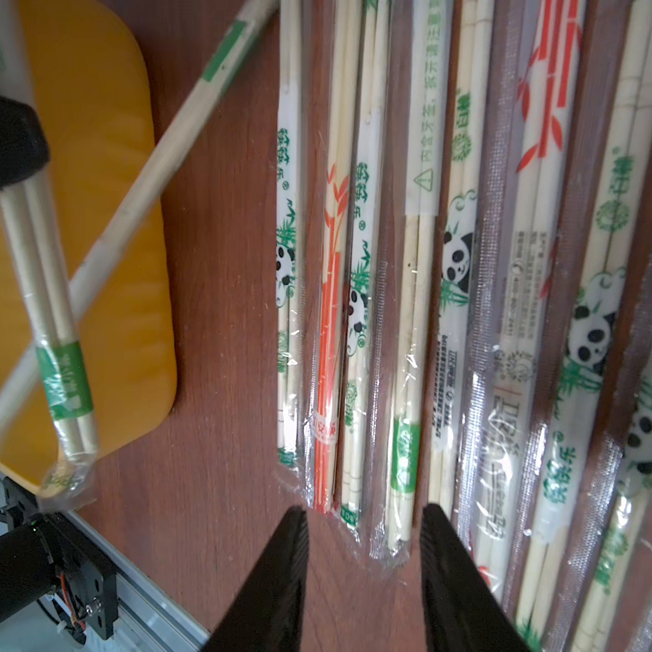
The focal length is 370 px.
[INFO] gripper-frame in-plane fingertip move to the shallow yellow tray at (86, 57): left by 4.8 inches and up by 4.4 inches
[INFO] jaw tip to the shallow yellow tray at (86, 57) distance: 8.1 inches
